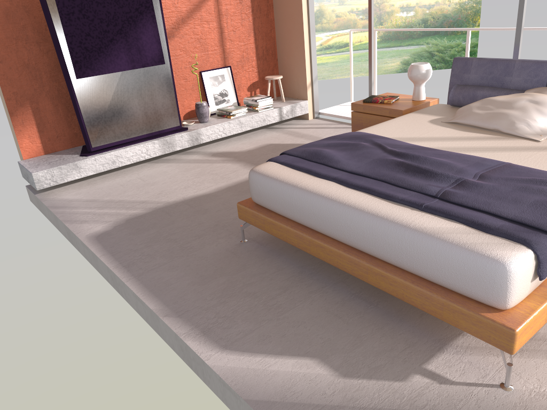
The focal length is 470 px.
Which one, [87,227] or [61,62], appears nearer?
[87,227]

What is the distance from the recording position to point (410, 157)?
115 inches

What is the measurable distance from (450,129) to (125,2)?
3399mm

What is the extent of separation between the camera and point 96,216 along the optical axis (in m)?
4.09

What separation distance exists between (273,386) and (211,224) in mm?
1806

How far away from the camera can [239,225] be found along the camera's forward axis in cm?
369

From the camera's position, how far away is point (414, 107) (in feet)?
14.3

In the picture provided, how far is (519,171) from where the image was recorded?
8.73 ft

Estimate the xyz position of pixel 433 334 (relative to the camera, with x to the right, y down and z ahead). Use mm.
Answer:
(796, 647, 2356)

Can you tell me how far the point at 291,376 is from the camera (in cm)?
218

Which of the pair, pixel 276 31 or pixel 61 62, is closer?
pixel 61 62

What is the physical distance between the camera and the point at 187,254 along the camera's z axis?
333 centimetres

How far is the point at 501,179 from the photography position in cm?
255

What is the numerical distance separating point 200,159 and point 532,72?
3310mm

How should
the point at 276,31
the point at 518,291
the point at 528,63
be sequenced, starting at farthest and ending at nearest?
the point at 276,31 > the point at 528,63 > the point at 518,291

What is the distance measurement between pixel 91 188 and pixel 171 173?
2.65 ft

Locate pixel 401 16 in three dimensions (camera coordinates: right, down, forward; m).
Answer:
(5.88, -8.64, 21.67)

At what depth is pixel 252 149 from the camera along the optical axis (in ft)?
18.0

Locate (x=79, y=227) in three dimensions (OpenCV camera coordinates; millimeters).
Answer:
(-1598, 187, 3909)

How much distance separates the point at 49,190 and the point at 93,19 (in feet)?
5.76

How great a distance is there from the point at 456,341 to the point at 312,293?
0.82 meters

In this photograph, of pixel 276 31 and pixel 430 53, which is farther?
pixel 430 53

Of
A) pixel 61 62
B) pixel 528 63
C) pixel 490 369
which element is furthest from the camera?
pixel 61 62
